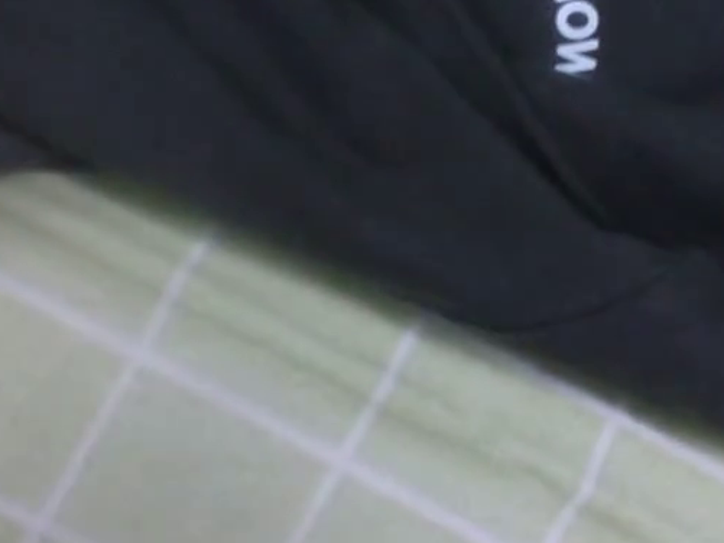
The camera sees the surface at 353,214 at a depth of 28 centimeters.
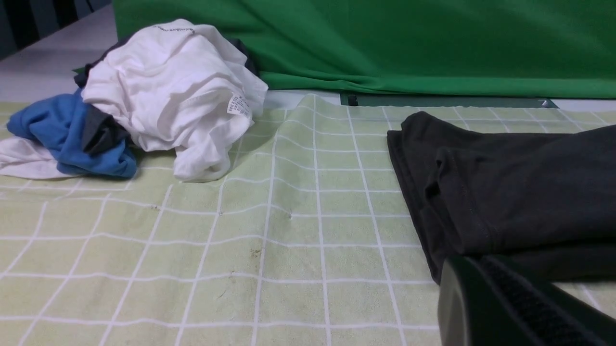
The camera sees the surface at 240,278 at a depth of 32 centimeters.
